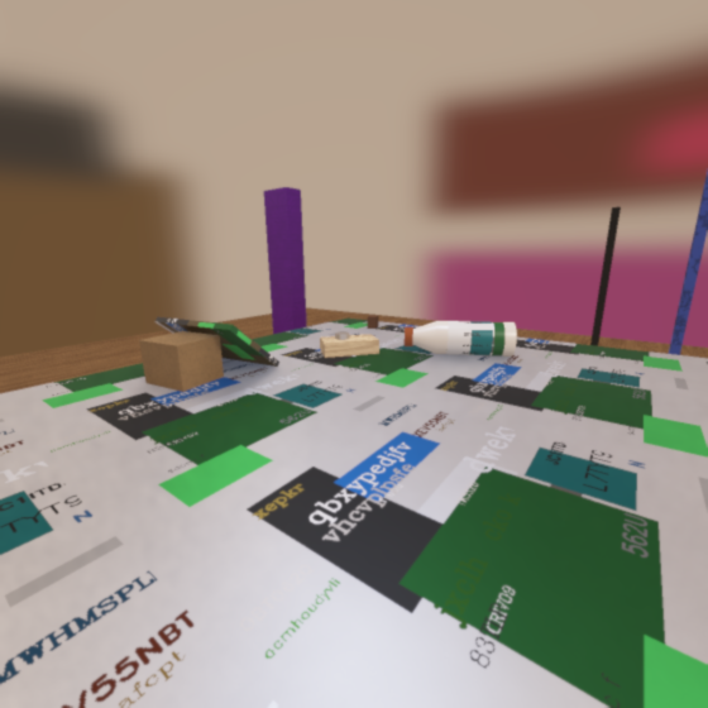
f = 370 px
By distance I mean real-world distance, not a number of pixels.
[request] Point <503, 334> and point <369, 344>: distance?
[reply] about 19.4 centimetres
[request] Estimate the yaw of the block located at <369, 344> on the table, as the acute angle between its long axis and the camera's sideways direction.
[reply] about 14 degrees
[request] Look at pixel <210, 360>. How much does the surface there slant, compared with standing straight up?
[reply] about 0 degrees
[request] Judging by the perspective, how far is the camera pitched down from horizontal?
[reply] about 15 degrees
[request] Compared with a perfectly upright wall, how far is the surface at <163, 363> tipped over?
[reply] about 0 degrees
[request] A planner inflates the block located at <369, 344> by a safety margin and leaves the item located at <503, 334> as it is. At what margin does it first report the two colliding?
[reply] about 3.8 centimetres
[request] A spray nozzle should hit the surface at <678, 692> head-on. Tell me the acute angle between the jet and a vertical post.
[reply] about 0 degrees
